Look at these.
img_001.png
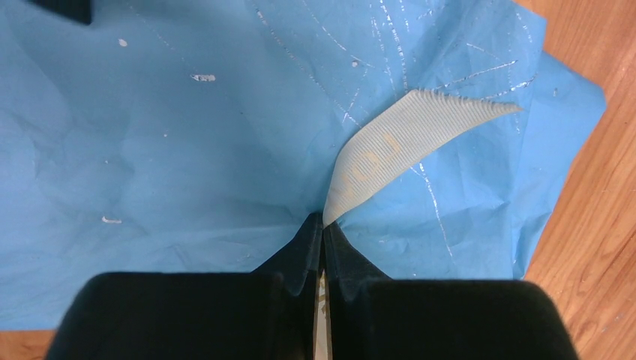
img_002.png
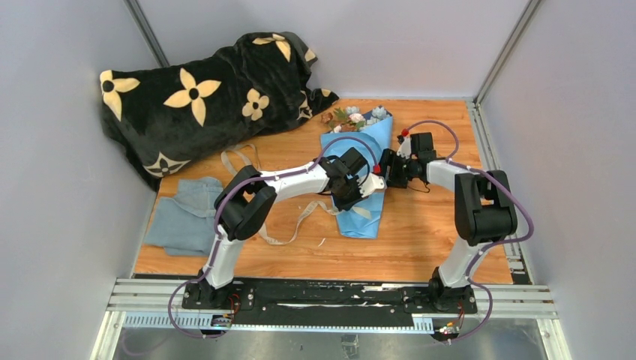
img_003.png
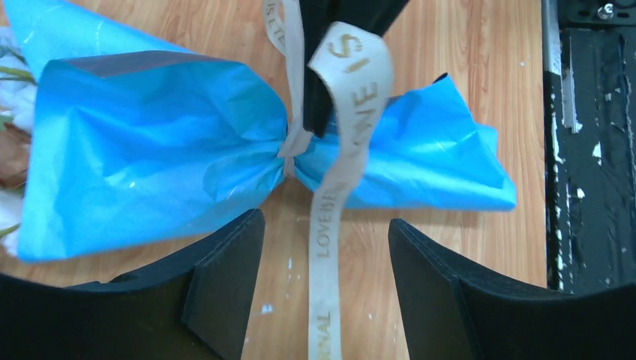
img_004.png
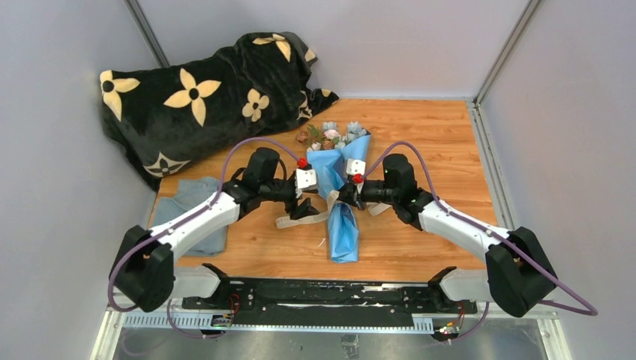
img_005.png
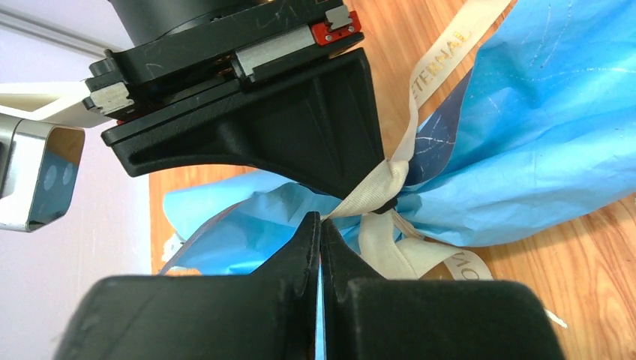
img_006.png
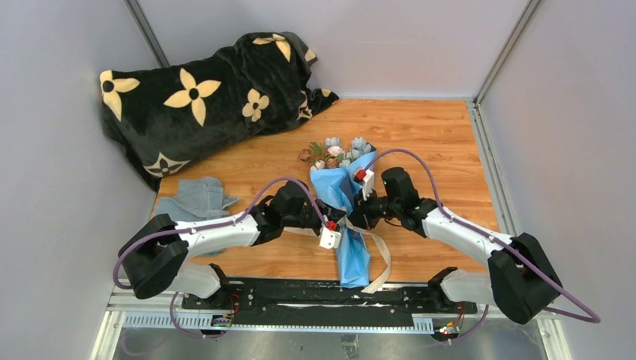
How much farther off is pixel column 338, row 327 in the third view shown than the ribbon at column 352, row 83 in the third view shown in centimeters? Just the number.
15.9
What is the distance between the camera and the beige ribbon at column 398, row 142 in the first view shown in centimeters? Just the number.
13.0
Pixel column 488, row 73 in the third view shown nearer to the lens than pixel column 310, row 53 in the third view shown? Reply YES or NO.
NO
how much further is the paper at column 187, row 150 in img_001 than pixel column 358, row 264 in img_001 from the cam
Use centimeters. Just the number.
4.2
